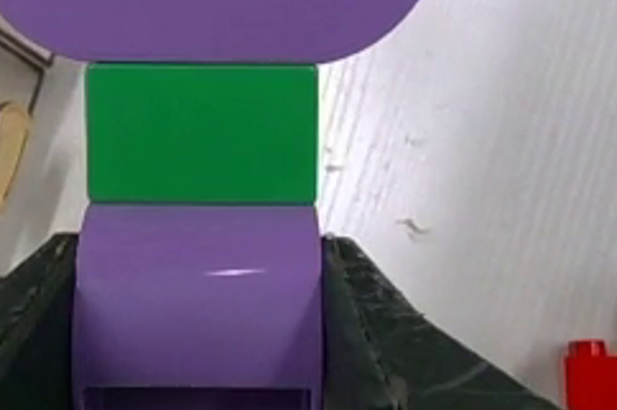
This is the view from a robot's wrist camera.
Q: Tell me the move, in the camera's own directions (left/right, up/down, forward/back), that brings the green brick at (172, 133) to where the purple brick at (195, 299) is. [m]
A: right: 0.004 m, down: 0.021 m, back: 0.009 m
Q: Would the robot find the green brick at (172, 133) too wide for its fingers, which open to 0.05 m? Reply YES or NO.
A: NO
